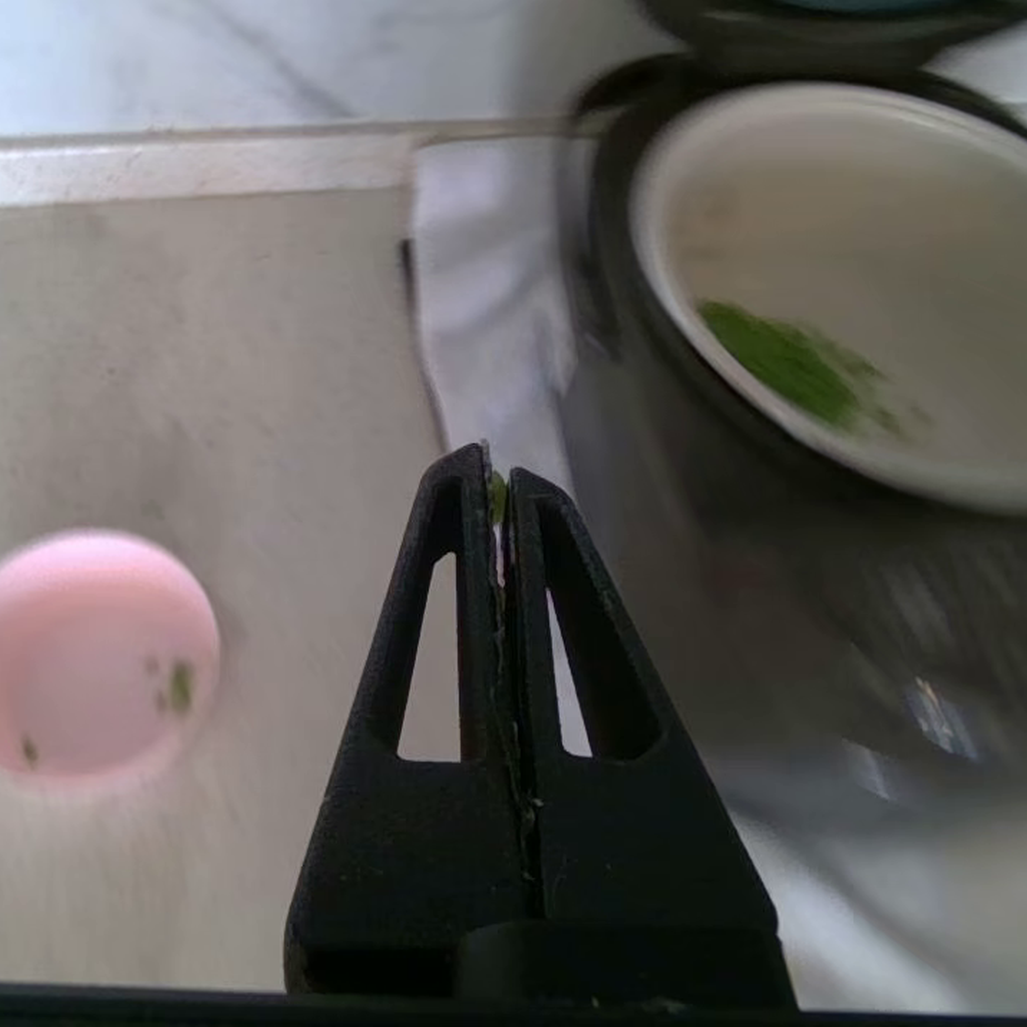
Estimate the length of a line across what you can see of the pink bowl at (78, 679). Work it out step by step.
Real span: about 11.6 cm
Edge pixels: (78, 532), (78, 788)
Apparent span = 788 - 532 = 256 px
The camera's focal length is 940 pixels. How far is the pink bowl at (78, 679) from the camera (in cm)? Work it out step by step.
Depth = focal length * real span / apparent span = 940 * 11.6 / 256 = 42.6 cm
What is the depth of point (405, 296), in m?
0.59
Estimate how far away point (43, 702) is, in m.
0.43
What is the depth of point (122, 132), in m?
0.55
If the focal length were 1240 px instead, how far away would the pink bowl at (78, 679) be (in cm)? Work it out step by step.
Depth = focal length * real span / apparent span = 1240 * 11.6 / 256 = 56.2 cm
